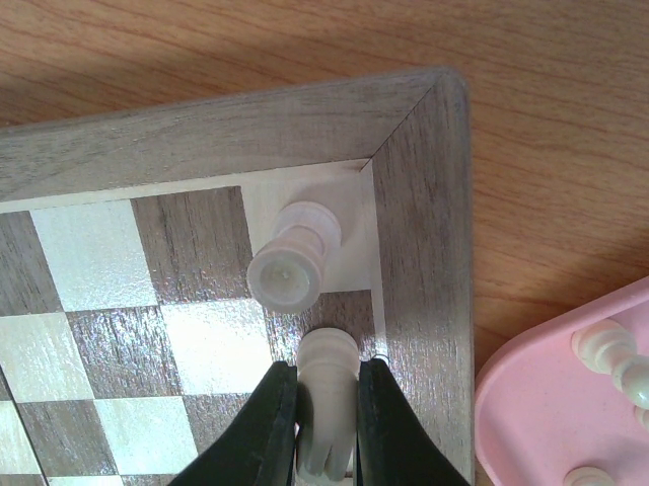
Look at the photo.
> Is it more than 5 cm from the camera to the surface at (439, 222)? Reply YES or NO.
YES
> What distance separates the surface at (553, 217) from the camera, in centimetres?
~11.7 cm
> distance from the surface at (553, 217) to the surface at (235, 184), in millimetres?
~92 mm
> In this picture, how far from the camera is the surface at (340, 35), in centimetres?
~10.9 cm
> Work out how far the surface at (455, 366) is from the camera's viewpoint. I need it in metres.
~0.108 m
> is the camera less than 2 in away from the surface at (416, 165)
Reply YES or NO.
NO
